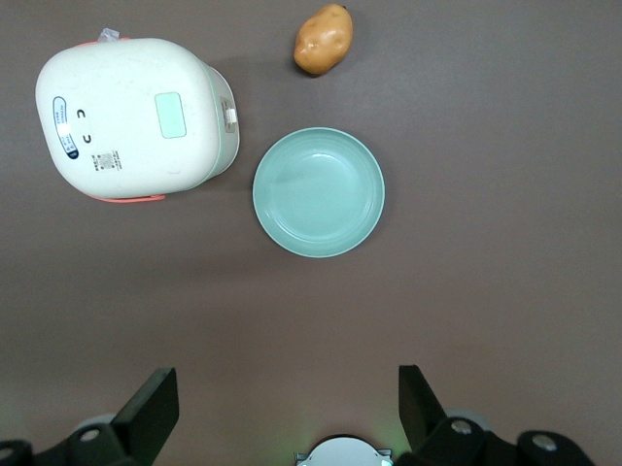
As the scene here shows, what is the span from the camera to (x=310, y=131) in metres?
0.545

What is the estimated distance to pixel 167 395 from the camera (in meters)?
0.130

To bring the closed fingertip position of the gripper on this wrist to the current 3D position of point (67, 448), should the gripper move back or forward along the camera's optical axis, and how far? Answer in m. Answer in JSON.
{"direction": "back", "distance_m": 0.065}

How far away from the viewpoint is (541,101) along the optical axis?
1.779 feet

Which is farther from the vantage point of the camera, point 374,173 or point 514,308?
point 514,308

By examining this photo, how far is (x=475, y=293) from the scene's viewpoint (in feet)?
2.036

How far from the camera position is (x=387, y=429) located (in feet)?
2.280

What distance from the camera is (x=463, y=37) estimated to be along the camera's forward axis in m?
0.524

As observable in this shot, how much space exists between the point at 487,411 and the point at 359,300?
32.6 cm

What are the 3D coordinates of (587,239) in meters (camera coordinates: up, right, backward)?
(-0.009, 0.434, -0.591)

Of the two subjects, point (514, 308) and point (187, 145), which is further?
point (514, 308)

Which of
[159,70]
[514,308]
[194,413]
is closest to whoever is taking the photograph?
[159,70]

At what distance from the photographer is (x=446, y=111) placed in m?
0.550

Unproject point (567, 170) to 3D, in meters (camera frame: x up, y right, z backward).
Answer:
(0.097, 0.384, -0.565)

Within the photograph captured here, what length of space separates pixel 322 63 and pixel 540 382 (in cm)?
65.0

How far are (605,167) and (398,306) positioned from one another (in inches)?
14.96

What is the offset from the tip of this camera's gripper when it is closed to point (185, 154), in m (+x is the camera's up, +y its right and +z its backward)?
(0.137, -0.129, -0.242)

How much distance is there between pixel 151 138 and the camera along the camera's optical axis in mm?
389

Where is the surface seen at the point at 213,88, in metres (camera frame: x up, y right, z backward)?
(0.159, -0.111, -0.407)

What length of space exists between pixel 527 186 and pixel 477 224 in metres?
0.093

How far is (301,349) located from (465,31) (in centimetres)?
55.9

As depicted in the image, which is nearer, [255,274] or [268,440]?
[255,274]

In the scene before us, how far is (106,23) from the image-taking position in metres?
0.534

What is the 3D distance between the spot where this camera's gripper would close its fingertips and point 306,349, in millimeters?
522

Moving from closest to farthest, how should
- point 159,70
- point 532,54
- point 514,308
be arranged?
1. point 159,70
2. point 532,54
3. point 514,308

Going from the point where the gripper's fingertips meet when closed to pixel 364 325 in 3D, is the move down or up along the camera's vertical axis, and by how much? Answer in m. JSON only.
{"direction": "down", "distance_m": 0.104}

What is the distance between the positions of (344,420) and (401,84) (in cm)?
58.9
